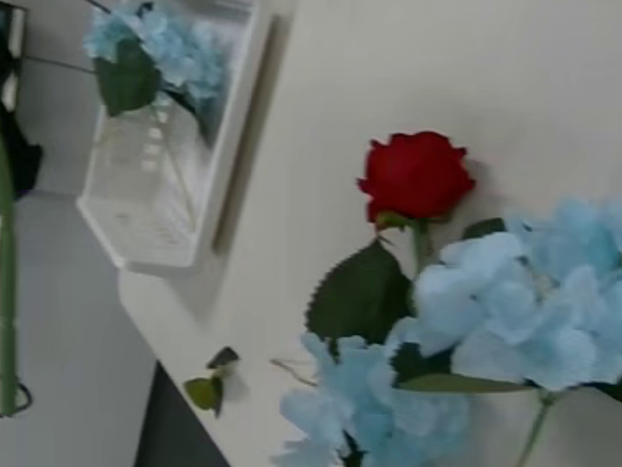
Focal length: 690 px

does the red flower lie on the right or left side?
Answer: Right.
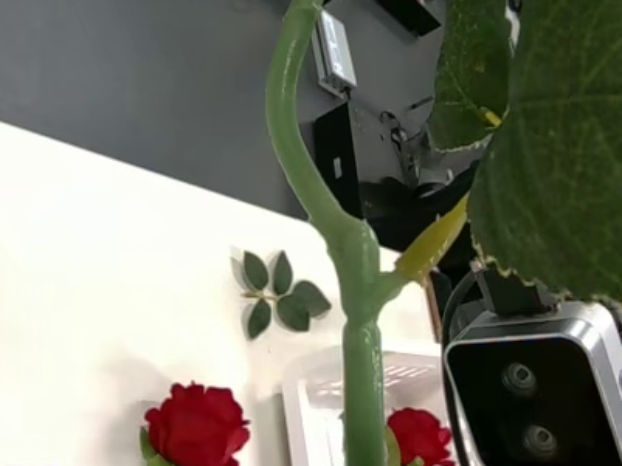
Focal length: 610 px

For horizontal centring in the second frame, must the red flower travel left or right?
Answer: Right.
